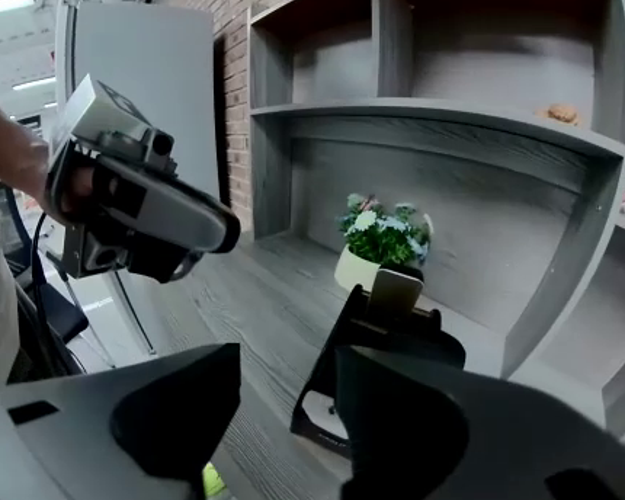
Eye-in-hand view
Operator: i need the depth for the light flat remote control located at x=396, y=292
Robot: around 19.5 centimetres
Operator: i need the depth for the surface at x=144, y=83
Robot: around 48.5 centimetres
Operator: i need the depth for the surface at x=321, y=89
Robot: around 44.5 centimetres
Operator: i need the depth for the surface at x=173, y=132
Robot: around 63.4 centimetres
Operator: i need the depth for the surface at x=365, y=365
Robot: around 8.1 centimetres
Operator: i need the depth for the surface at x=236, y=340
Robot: around 31.1 centimetres
